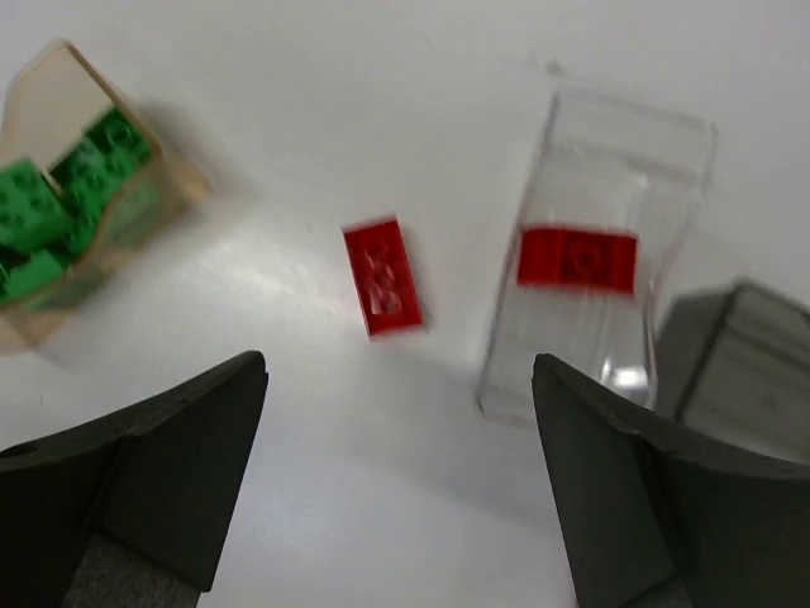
Hit the square lime brick at (34, 221) from its right side, as seen in the image: would it move toward the picture's middle?
Answer: No.
From the viewpoint of someone looking back toward the camera, is the square lime brick at (34, 221) on their right or left?
Answer: Right.
